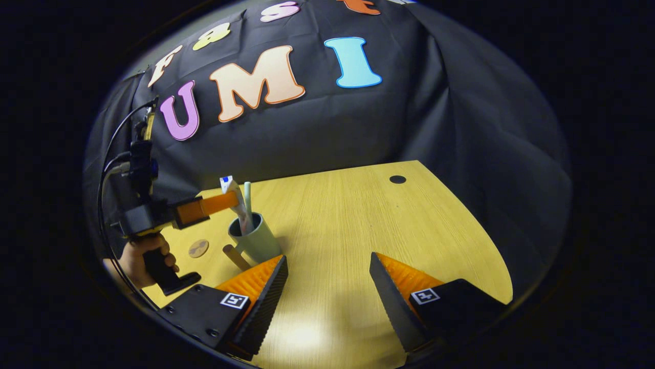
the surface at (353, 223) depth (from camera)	36.6 cm
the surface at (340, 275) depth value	24.9 cm
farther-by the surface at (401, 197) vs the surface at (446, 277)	22.8 cm
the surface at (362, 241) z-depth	31.3 cm
